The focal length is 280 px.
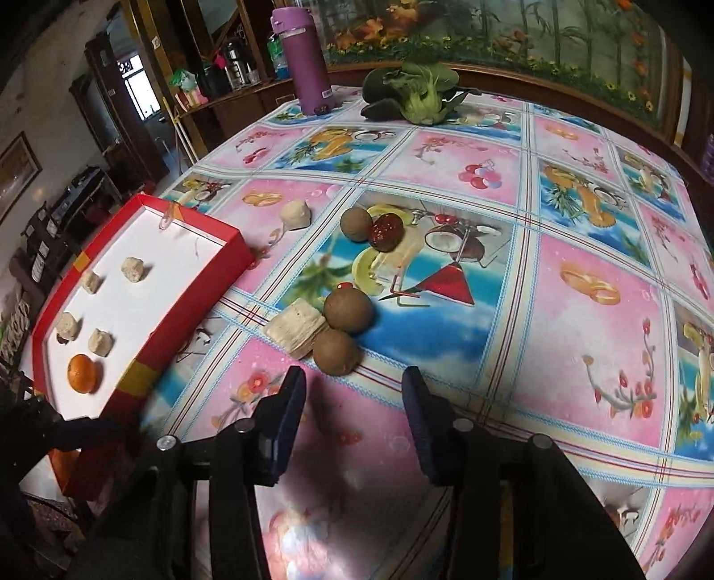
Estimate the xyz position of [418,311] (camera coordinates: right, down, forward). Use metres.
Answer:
(0.035, 0.005, 0.146)

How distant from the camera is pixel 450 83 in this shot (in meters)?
0.25

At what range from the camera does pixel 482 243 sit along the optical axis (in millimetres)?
165

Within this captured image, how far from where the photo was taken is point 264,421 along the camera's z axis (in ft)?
0.25

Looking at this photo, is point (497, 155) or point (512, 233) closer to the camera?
point (512, 233)

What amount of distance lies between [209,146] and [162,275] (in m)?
2.06

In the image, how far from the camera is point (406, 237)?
0.18 metres

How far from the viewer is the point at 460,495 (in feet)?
0.16

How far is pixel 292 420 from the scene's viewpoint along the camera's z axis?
8.6 centimetres

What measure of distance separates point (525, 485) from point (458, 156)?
273 millimetres

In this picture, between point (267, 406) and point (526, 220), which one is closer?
point (267, 406)

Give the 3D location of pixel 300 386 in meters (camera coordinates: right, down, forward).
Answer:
(-0.021, 0.033, 0.105)

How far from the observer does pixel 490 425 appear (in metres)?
0.10

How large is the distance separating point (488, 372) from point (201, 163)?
0.44 meters

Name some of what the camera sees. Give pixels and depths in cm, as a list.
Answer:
- red tray (192, 285): 15.1 cm
- tablecloth (580, 338): 11.6 cm
- red date (385, 231): 16.5 cm
- pale chunk (297, 328): 12.6 cm

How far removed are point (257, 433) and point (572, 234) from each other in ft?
0.76

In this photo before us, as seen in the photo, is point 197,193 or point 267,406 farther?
point 197,193

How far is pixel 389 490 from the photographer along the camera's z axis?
9.7 centimetres
